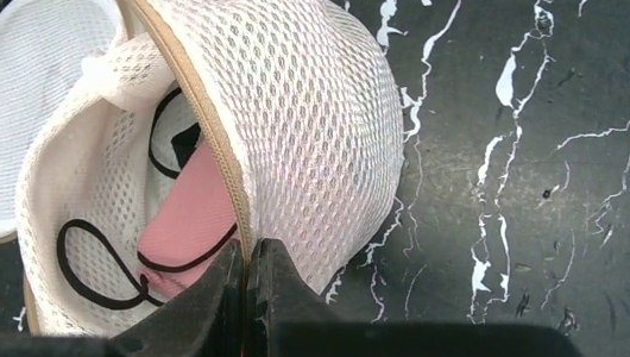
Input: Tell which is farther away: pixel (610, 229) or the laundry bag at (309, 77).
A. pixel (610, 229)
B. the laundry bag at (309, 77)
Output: A
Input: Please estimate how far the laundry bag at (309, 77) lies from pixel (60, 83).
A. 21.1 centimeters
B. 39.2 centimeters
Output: A
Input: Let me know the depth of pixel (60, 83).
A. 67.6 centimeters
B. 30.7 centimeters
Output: B
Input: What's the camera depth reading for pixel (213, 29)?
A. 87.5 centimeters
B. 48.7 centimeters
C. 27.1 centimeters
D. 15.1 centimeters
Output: D
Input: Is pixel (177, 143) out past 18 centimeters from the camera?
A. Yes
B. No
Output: A
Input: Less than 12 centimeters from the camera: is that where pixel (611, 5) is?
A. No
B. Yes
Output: A
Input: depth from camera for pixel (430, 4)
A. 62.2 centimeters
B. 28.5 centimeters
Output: B
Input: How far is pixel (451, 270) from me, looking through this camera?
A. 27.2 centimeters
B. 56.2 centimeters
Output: A
